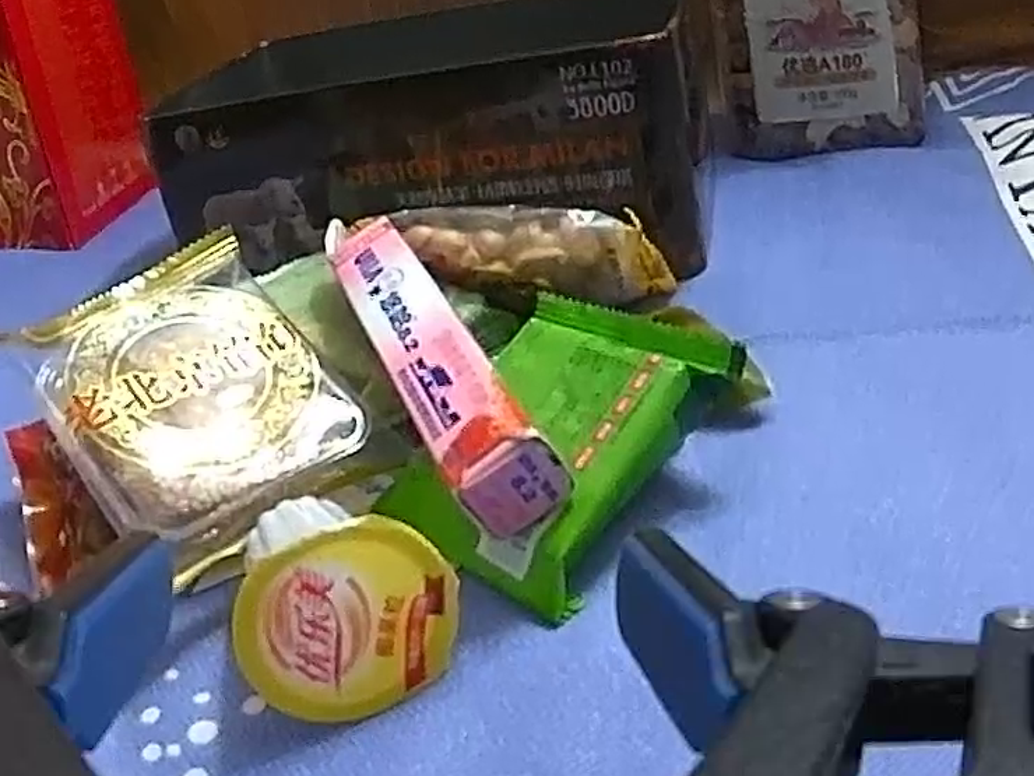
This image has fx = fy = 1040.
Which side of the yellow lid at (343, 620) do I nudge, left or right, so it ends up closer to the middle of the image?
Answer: left
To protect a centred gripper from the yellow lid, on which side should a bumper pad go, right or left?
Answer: left
